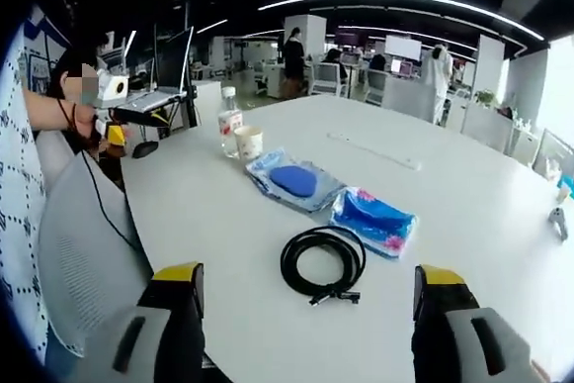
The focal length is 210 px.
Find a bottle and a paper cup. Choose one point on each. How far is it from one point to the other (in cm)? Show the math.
Bottle: at (229, 118), depth ≈ 45.6 cm
Paper cup: at (249, 138), depth ≈ 43.5 cm
Difference in the image plane ≈ 8.0 cm
Depth difference = 45.6 − 43.5 = 2.1 cm
Straight-line distance = √(difference in the image plane² + depth difference²) = √(8.0² + 2.1²) = 8.3 cm
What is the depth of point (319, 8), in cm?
434.4
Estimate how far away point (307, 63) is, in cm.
339.8
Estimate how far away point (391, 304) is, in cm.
21.4
